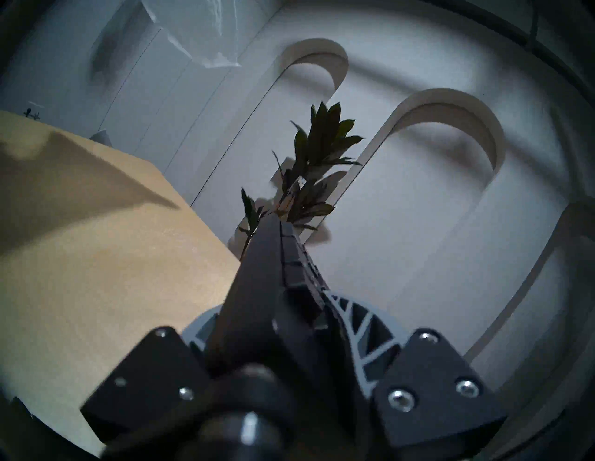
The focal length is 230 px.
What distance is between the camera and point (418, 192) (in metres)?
1.537

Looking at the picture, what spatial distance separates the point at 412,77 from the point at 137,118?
2.290 m

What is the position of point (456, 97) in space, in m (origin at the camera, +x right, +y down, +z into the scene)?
(1.146, -0.944, 1.383)

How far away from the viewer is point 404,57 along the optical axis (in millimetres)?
1490

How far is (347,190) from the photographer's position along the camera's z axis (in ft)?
5.726

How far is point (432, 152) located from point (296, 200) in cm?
104.5

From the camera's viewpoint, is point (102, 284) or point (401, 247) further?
point (401, 247)

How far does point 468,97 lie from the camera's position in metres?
1.307

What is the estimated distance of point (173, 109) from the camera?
201.1 centimetres

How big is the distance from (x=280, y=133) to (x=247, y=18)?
1.227 meters

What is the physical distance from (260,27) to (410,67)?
1.589 m

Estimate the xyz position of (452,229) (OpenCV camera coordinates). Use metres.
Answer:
(1.056, -0.002, 1.420)

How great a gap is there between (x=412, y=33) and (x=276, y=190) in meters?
1.689

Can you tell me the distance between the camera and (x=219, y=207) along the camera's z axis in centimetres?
222.5

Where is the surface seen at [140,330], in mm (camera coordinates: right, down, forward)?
(-169, 110, 227)

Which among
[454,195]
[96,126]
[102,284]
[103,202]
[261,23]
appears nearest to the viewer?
[102,284]

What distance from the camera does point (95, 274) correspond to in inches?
9.52

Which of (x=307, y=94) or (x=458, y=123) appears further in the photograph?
(x=307, y=94)

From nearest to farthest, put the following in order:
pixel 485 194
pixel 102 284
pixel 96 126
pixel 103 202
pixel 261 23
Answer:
pixel 102 284 < pixel 103 202 < pixel 485 194 < pixel 96 126 < pixel 261 23

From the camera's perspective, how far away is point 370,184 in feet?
5.519

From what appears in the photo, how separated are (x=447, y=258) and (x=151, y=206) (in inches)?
57.97

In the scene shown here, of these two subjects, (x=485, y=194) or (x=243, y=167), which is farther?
(x=243, y=167)

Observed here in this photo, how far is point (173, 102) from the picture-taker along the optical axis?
6.476 ft
